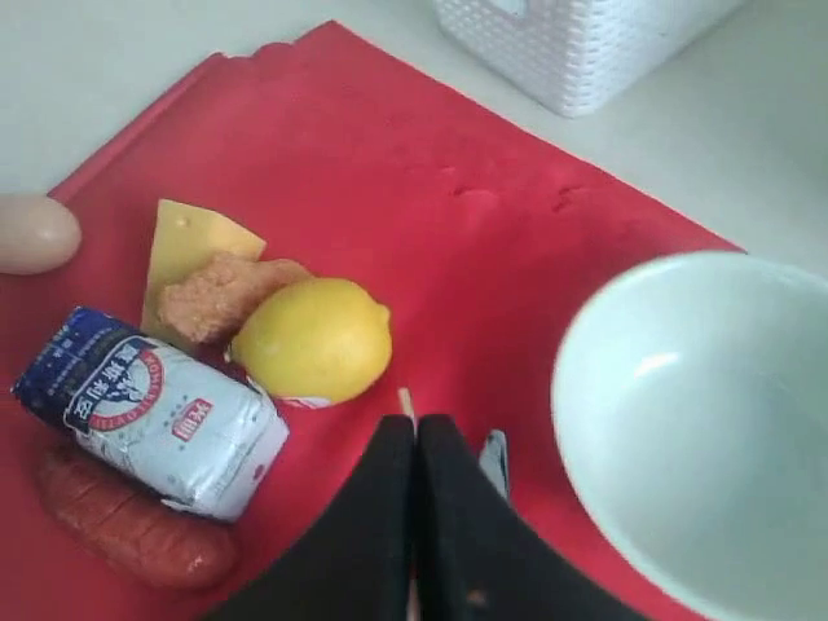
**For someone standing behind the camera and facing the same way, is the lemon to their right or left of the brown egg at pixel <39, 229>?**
Right.

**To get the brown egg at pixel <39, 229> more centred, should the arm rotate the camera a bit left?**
Yes.

